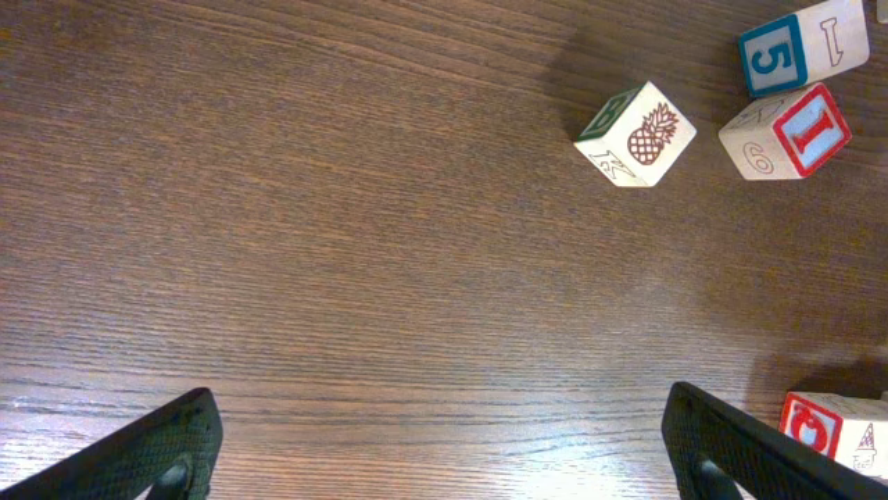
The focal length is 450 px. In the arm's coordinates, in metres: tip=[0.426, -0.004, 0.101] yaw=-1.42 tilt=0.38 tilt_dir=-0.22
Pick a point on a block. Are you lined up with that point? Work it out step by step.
Block: pixel (640, 132)
Spot straight below the gripper: (407, 301)
Gap right in the image ≈ 0.092 m
Gap up in the image ≈ 0.073 m
Image right, in the arm's axes = (cos(yaw), sin(yaw)) = (cos(-1.42), sin(-1.42)) = (0.150, -0.989)
Image up, in the arm's axes = (-sin(yaw), cos(yaw)) = (0.989, 0.150)
Move = gap right × image right + gap up × image up = 0.092 × (0.150, -0.989) + 0.073 × (0.989, 0.150) = (0.086, -0.080) m
New position = tip + move = (0.426, -0.004) + (0.086, -0.080) = (0.512, -0.084) m
Distance to move = √(0.086² + (-0.080)²) = 0.117 m
Lined up (within 0.02 m)? 0.117 ≥ 0.02, so no
